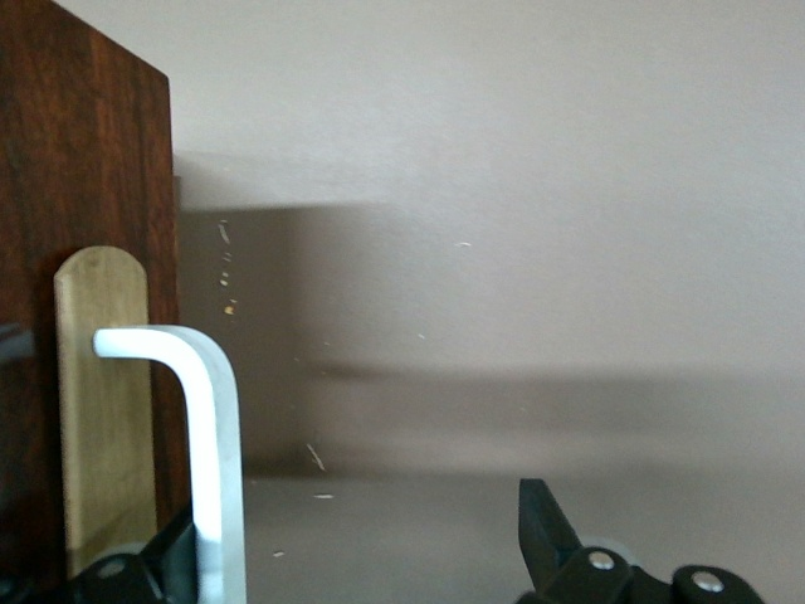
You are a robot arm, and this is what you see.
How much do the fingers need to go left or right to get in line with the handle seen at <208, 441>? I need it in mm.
left by 38
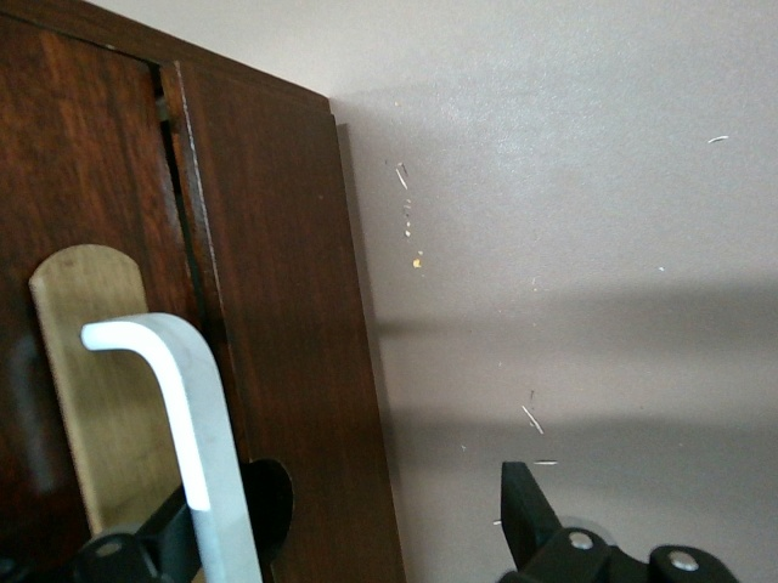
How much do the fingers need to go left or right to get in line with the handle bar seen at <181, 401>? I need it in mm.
left by 42
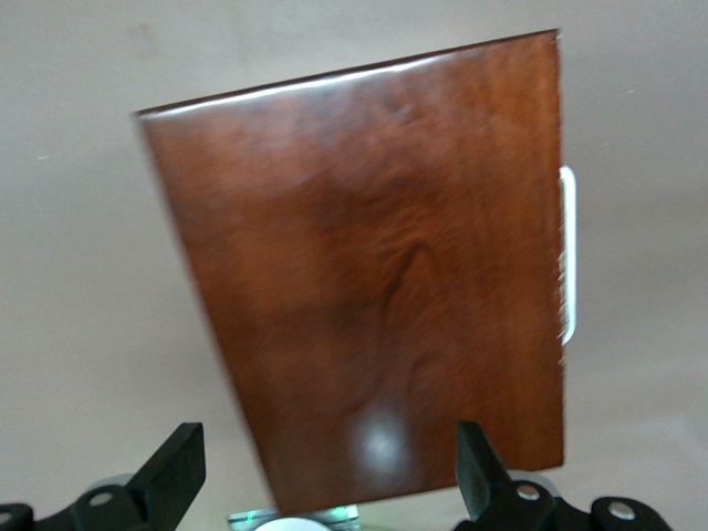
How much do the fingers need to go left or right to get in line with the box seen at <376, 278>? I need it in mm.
right by 23
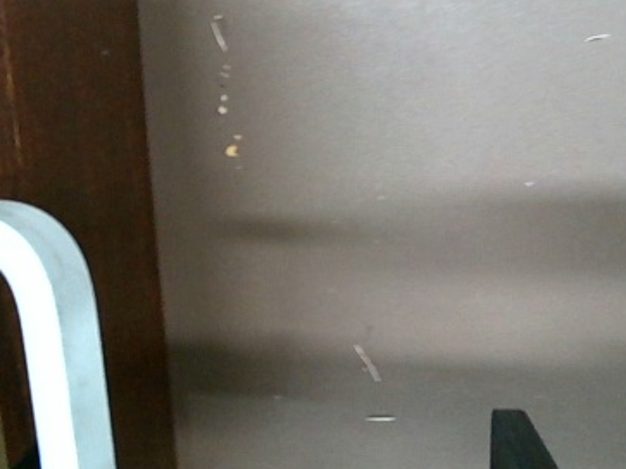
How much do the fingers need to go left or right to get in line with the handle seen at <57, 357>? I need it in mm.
left by 38
